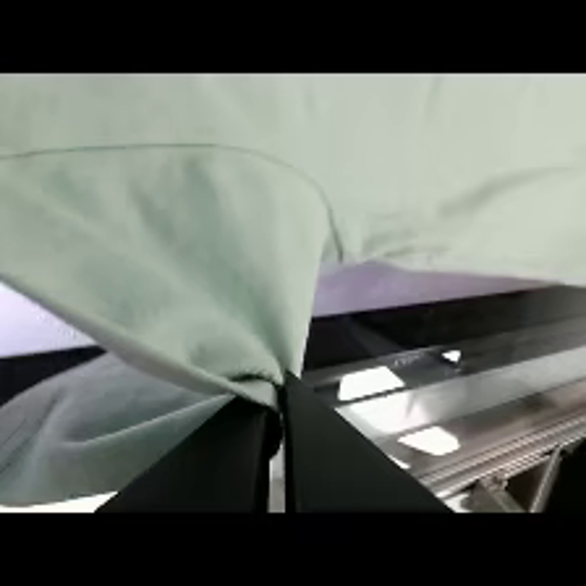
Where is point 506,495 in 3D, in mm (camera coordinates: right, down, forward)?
(191, 159, 517)

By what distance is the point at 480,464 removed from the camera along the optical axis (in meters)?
0.517

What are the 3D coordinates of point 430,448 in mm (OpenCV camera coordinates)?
(122, 113, 488)

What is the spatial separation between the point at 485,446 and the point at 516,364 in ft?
0.252

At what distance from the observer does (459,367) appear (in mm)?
458

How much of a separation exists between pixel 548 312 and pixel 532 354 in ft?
0.123

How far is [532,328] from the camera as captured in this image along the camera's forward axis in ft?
1.617

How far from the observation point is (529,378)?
0.524 m

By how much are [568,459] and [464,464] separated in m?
0.140

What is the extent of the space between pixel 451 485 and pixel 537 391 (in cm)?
12.0

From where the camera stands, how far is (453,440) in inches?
19.69

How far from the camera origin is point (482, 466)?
51.6 centimetres

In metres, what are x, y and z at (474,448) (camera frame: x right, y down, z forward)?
(0.167, 0.121, 0.522)

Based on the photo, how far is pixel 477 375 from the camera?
0.478m

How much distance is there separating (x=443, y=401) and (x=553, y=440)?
16.7 cm

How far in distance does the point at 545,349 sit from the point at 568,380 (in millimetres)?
70

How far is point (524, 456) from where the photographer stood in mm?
543

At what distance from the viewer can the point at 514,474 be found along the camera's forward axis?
546mm
